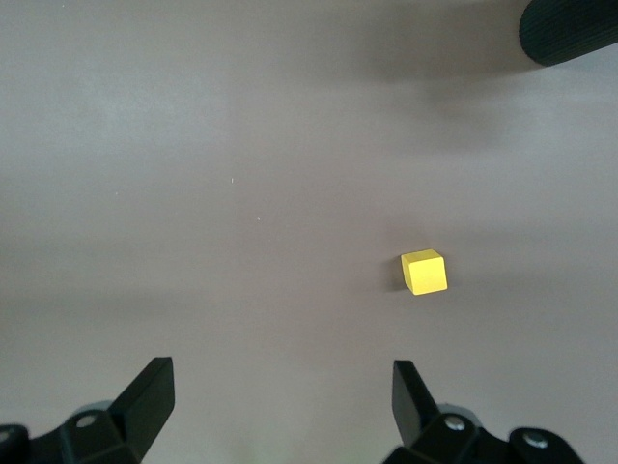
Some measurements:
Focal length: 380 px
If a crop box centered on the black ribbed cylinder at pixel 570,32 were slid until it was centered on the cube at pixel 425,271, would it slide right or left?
Left
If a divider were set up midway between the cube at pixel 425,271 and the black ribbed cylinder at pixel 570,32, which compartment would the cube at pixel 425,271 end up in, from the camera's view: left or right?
Left
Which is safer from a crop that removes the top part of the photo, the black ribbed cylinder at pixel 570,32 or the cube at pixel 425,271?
The cube
